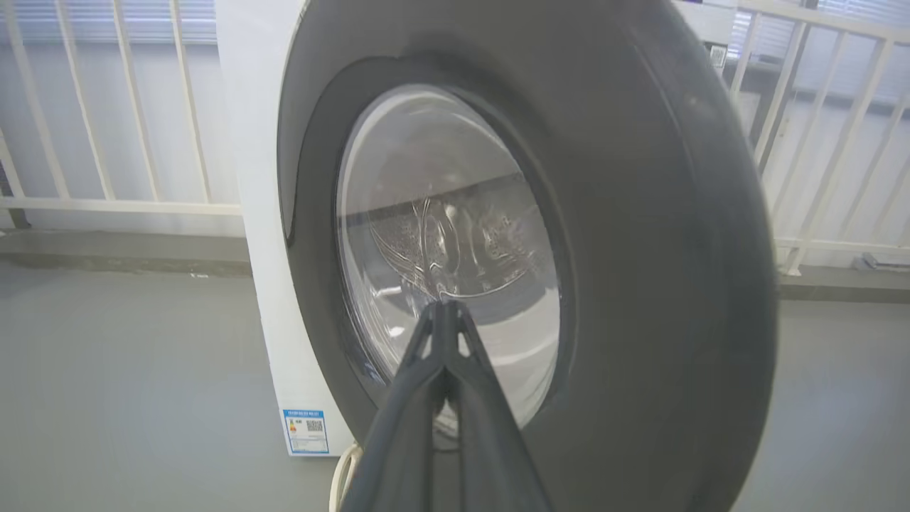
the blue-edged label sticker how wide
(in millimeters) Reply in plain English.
I'd estimate 65 mm.
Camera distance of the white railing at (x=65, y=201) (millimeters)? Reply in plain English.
The depth is 1128 mm.
